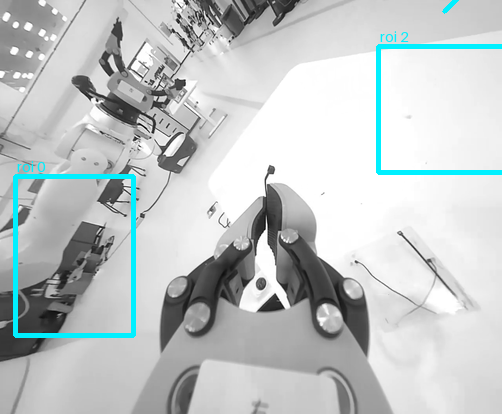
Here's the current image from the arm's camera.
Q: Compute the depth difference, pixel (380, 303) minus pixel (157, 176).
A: around -138.1 inches
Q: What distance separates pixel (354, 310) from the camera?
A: around 2.4 inches
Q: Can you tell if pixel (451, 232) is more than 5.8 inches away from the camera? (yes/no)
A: yes
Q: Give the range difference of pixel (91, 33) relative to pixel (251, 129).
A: around 161.0 inches
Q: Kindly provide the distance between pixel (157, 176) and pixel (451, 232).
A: around 172.9 inches
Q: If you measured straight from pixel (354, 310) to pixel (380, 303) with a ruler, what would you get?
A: around 9.7 inches
